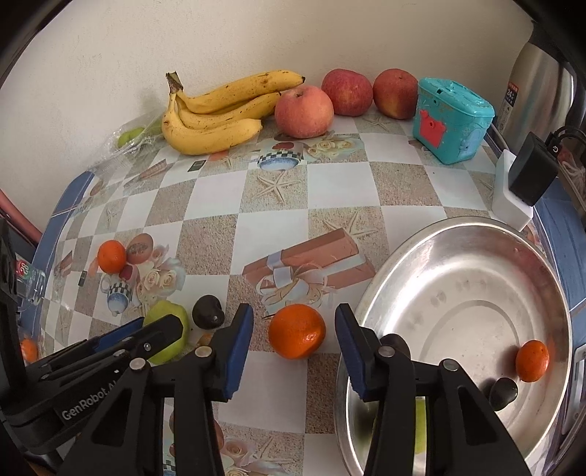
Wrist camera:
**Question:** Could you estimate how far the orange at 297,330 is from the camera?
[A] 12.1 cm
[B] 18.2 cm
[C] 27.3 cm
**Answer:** A

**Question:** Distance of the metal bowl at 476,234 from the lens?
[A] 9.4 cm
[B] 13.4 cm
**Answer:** B

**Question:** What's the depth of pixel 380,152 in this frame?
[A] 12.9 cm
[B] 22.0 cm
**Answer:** B

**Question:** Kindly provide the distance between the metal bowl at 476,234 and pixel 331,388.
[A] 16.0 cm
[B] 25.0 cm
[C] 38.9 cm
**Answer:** A

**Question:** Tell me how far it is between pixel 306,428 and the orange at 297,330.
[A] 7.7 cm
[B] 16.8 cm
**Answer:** A

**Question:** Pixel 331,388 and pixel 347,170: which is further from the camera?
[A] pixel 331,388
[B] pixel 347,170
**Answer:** B

